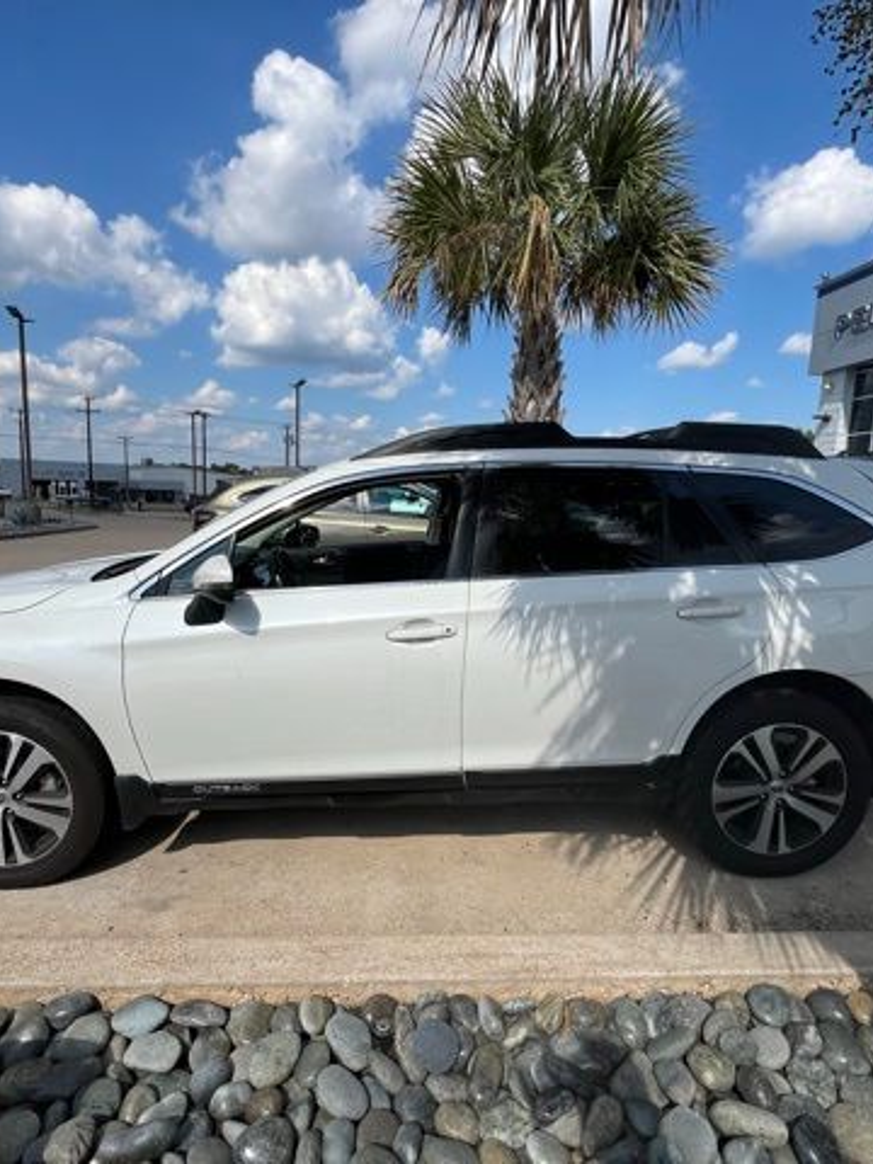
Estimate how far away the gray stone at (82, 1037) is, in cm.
213.1
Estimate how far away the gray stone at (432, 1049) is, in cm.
210.0
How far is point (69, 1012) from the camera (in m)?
2.21
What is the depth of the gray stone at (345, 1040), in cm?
211.5
